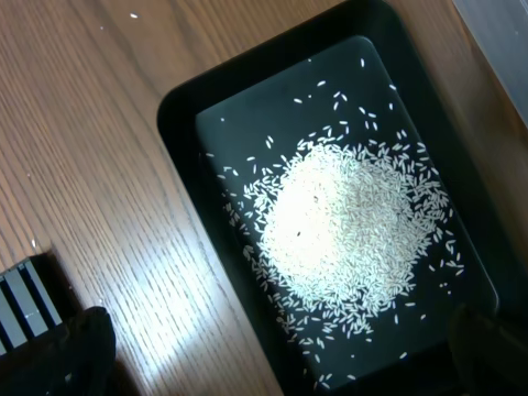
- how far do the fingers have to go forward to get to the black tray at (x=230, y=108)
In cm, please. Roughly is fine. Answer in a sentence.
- The fingertips would draw level with the black tray at (x=230, y=108) after a forward move of 22cm.
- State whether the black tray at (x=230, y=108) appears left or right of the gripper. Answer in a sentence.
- Relative to my fingers, the black tray at (x=230, y=108) is on my left.
